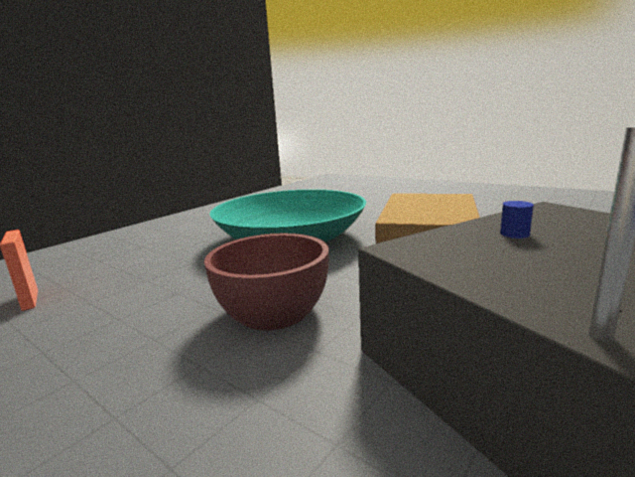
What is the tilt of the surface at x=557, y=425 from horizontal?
approx. 90 deg

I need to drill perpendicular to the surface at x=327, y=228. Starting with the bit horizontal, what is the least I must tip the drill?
approx. 34 deg

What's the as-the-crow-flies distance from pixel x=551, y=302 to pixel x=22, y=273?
approx. 36 cm

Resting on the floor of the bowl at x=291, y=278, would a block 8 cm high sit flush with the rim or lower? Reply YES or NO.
NO

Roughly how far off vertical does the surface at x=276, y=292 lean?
approx. 5 deg

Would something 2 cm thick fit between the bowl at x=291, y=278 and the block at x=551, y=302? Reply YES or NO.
YES

